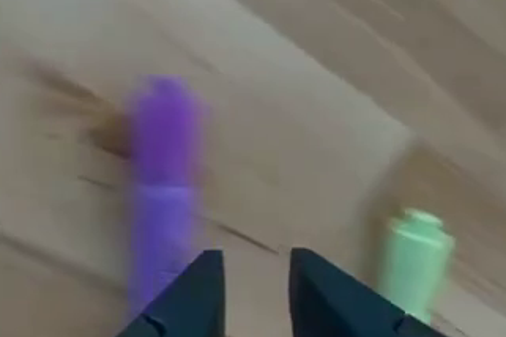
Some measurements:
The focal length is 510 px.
Question: how much sideways and how much vertical for the gripper to target the purple marker @ (x=161, y=189)
Reply in plain English.
Answer: The in-plane displacement between the gripper axis and the purple marker @ (x=161, y=189) amounts to 2.5 centimetres to the left and 0.3 centimetres up.

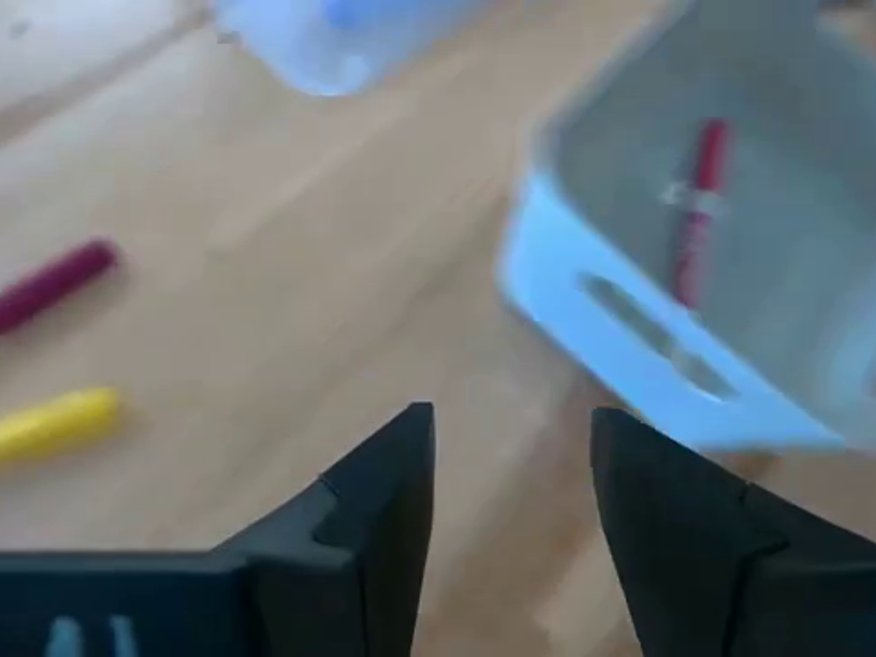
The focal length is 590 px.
Question: how much sideways and how much vertical for the gripper to target the yellow marker @ (x=0, y=440)
Reply in plain English.
Answer: The in-plane displacement between the gripper axis and the yellow marker @ (x=0, y=440) amounts to 16.0 centimetres to the left and 4.0 centimetres down.

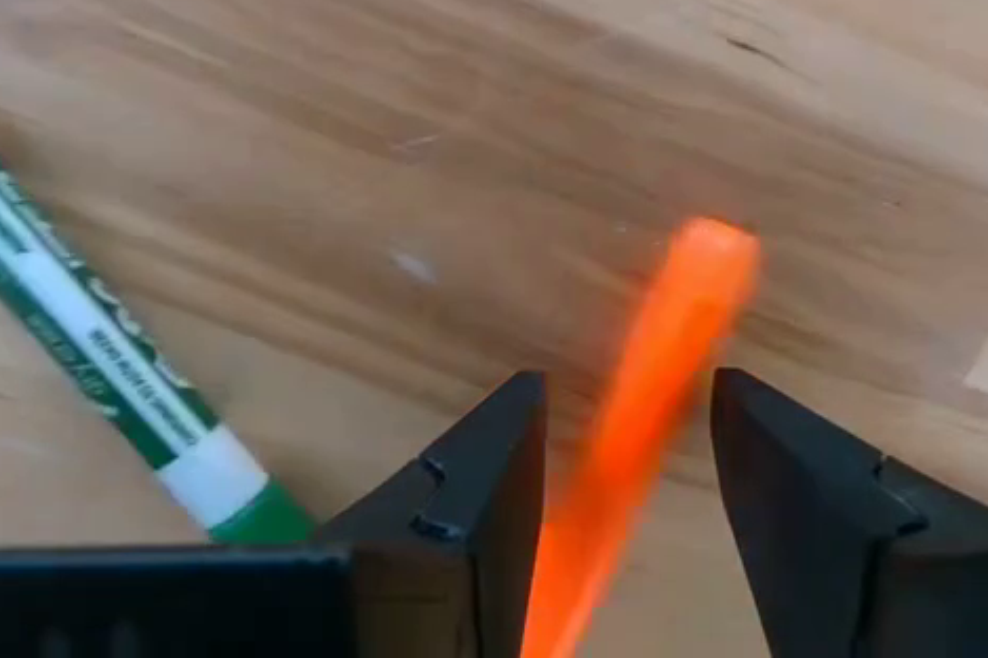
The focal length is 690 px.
Question: how much sideways and how much vertical for the gripper to target the white-bodied green marker @ (x=78, y=327)
Reply in plain English.
Answer: The in-plane displacement between the gripper axis and the white-bodied green marker @ (x=78, y=327) amounts to 7.8 centimetres to the left and 1.7 centimetres up.

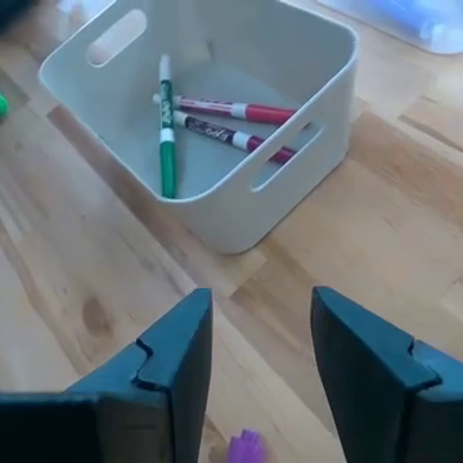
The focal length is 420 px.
Question: how much sideways and how much vertical for the gripper to target the purple marker
Reply in plain English.
Answer: The in-plane displacement between the gripper axis and the purple marker amounts to 0.1 centimetres to the left and 11.7 centimetres down.

